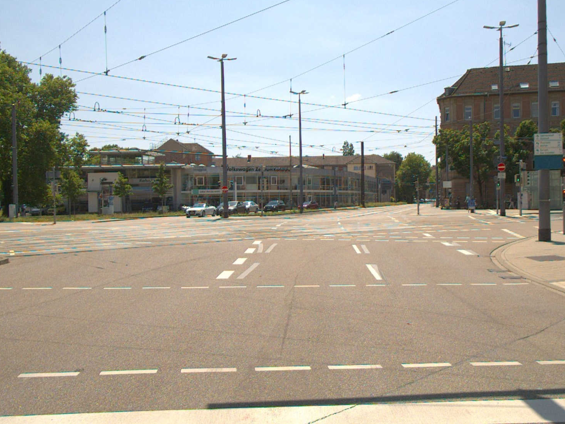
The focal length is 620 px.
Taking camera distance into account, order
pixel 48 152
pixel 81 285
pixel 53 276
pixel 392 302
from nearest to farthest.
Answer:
pixel 392 302, pixel 81 285, pixel 53 276, pixel 48 152

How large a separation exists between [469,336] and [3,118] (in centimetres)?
6938

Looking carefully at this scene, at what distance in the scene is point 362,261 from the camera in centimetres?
1630

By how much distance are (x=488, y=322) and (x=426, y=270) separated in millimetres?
6266

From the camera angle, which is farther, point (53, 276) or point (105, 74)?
point (105, 74)

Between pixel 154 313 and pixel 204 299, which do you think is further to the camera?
pixel 204 299

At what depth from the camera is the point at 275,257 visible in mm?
17401

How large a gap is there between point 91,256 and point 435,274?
9773mm

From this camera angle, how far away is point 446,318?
27.6 ft

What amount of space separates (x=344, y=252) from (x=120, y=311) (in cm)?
1048

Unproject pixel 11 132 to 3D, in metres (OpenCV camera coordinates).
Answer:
(-28.61, -8.03, 66.77)

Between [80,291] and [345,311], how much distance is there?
4.96 m

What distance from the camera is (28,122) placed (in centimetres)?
6910

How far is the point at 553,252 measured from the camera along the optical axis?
17.5 m

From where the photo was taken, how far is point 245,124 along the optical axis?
34.3 meters

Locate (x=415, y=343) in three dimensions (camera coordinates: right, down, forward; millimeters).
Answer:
(1458, 1373, 6777)

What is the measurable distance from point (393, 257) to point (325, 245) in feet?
15.0

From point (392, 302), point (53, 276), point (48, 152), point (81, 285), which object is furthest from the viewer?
point (48, 152)

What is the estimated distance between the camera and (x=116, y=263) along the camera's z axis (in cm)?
1578

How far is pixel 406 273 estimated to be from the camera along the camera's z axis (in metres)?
13.6

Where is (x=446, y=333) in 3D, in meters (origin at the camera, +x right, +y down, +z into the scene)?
(1.97, 1.39, 7.40)

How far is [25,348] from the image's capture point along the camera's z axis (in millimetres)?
6679

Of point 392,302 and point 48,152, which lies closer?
point 392,302
